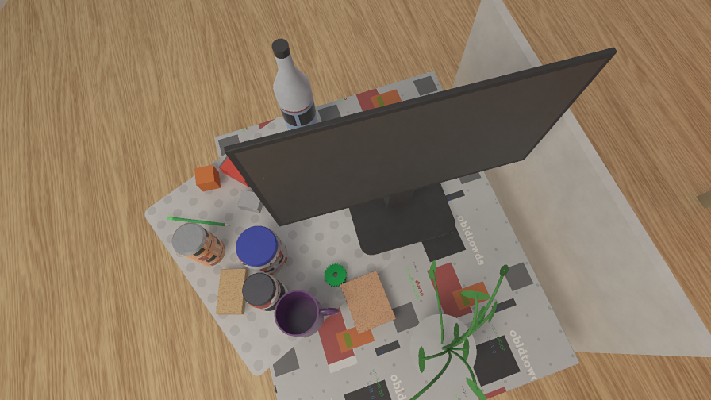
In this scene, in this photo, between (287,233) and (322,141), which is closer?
(322,141)

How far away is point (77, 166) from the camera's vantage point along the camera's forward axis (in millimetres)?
1979

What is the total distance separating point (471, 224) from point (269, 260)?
1.475 feet

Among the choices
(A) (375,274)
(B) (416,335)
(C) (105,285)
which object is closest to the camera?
(B) (416,335)

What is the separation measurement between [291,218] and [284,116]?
249 millimetres

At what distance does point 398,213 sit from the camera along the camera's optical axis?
881mm

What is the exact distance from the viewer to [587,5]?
2254 mm

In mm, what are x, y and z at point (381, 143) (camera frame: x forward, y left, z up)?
(556, -37, 81)

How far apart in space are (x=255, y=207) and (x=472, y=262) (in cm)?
49.4

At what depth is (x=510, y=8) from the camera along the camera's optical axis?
2.262 metres

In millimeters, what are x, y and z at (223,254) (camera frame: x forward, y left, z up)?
(857, 290, -119)

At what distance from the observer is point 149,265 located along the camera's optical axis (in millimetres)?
1793

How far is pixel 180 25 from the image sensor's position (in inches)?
89.82

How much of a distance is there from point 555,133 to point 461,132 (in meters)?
0.280

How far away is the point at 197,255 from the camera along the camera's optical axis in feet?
2.505

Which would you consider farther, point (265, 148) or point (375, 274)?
point (375, 274)

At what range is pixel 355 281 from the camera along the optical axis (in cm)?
81.7

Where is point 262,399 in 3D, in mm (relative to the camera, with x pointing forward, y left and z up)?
(1590, 379, -812)

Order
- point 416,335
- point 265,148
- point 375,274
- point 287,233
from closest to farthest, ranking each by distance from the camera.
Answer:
point 265,148, point 416,335, point 375,274, point 287,233

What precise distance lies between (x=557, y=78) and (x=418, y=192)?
16.50 inches

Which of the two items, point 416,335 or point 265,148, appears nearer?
point 265,148

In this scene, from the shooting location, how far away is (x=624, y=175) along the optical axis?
1.887 m

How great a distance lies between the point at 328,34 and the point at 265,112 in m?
0.601
